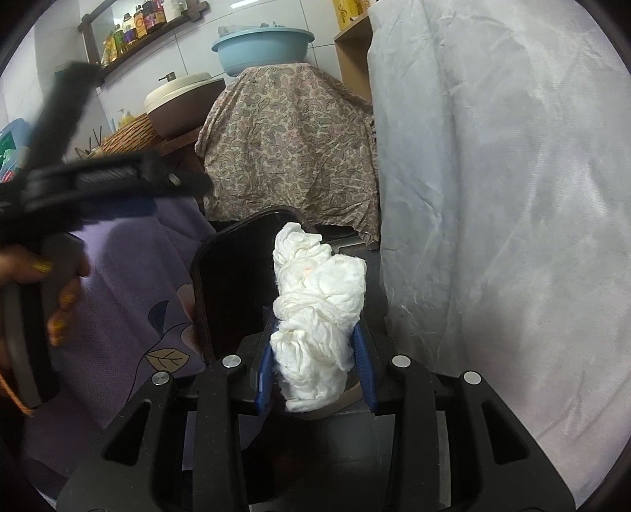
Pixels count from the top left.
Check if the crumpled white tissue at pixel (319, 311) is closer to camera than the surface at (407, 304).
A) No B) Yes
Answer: B
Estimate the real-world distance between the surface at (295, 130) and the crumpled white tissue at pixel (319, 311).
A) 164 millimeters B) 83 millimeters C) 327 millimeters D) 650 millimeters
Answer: D
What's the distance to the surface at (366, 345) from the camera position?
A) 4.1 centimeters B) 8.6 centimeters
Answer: B
